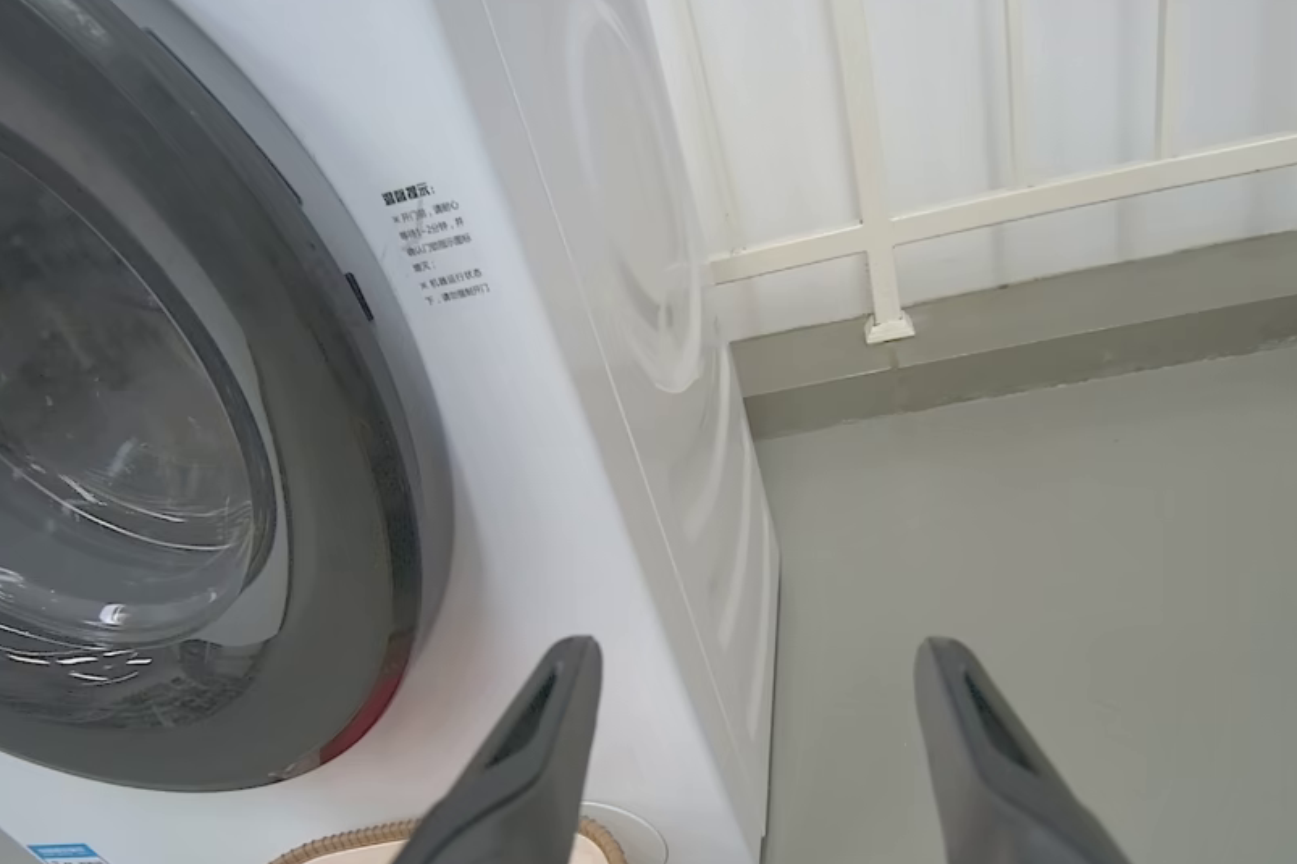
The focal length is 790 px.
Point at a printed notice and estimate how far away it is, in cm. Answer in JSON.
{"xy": [435, 239], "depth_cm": 34.4}
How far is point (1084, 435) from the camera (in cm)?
103.1
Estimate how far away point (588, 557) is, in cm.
43.5
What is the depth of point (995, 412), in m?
1.136
